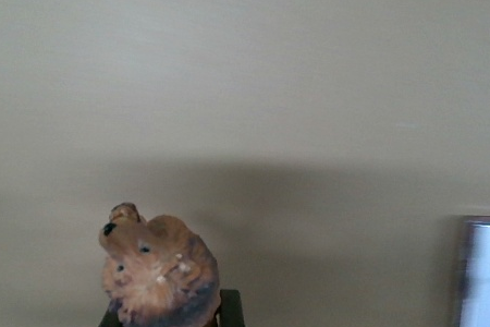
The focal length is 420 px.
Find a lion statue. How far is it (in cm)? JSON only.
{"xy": [161, 287], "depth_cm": 11.9}
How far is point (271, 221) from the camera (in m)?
0.262
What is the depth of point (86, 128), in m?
0.256
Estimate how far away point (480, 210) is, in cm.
26.1
